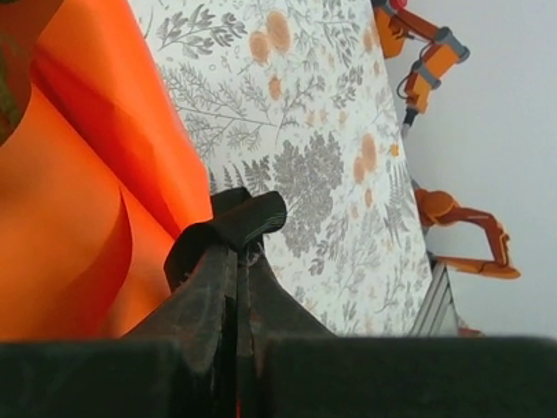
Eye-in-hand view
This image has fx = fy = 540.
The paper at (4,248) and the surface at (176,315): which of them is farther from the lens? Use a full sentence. Depth comparison of the paper at (4,248) and the surface at (176,315): the farther is the paper at (4,248).
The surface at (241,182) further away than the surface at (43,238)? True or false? True
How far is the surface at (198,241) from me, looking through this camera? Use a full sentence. The distance from the camera to the surface at (198,241) is 137 mm.
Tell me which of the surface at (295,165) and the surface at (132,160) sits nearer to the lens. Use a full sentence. Of the surface at (295,165) and the surface at (132,160), the one in front from the camera's view is the surface at (132,160).
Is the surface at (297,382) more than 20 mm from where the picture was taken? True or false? True
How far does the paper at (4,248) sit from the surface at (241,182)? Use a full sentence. The distance separating the surface at (241,182) and the paper at (4,248) is roughly 282 mm.
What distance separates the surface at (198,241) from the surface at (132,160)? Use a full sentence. As the crow flies, the surface at (198,241) to the surface at (132,160) is 97 mm.
